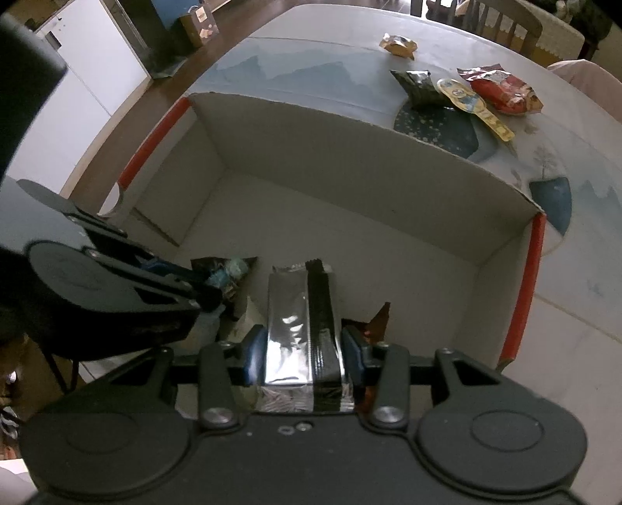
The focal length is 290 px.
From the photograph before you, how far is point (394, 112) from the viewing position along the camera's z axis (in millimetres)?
296

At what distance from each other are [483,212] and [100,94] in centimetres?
206.3

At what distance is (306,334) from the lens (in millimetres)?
134

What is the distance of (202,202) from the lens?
0.910 ft

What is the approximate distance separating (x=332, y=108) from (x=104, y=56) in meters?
1.869

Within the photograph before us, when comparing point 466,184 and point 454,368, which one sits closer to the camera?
point 454,368

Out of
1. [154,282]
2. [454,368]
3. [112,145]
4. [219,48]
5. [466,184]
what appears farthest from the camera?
[219,48]

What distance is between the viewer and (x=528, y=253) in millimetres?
132

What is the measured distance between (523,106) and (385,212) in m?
0.265

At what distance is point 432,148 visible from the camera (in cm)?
14.9

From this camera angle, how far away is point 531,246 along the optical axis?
5.15 inches

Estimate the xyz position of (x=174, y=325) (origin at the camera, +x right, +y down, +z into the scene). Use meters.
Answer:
(-0.053, 0.024, 0.107)

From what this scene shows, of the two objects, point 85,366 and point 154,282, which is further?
point 85,366

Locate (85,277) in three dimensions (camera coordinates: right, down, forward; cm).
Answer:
(-7.6, 0.4, 7.8)

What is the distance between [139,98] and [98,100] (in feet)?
1.154

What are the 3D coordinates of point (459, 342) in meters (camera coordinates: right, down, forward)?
(0.120, 0.061, 0.198)

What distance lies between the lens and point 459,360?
0.256 feet

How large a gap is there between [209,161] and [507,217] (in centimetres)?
26.1

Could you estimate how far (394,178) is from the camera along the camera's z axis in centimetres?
19.2

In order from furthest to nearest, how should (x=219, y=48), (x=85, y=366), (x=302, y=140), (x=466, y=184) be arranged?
1. (x=219, y=48)
2. (x=85, y=366)
3. (x=302, y=140)
4. (x=466, y=184)

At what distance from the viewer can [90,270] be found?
84mm

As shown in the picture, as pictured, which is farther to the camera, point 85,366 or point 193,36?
point 193,36

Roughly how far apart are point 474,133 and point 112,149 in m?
1.905
